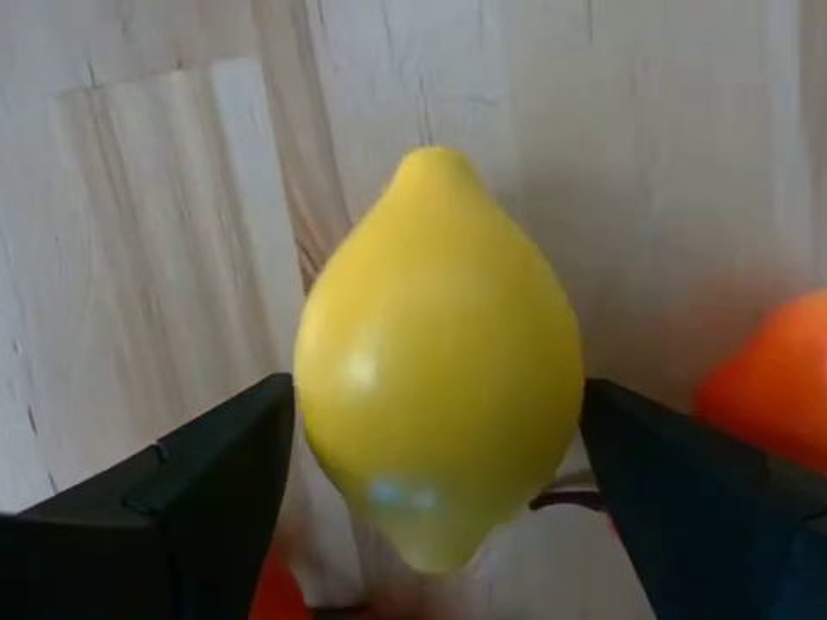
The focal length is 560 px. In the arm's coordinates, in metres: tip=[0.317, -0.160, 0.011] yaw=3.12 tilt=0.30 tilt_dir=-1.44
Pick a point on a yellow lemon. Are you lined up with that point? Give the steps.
Yellow lemon: pixel (438, 360)
Spot straight below the gripper: (441, 411)
Error right in the image ≈ -0.001 m
Error up in the image ≈ 0.014 m
Image right, in the arm's axes = (cos(yaw), sin(yaw)) = (cos(3.12), sin(3.12)) = (-1.000, 0.022)
Image up, in the arm's axes = (-sin(yaw), cos(yaw)) = (-0.022, -1.000)
Move = error right × image right + error up × image up = -0.001 × (-1.000, 0.022) + 0.014 × (-0.022, -1.000) = (0.001, -0.014) m
Goal = tip + move = (0.317, -0.160) + (0.001, -0.014) = (0.318, -0.174) m
Length of the move = √(0.001² + (-0.014)²) = 0.014 m
Lined up (within 0.02 m)? 0.014 < 0.02, so yes
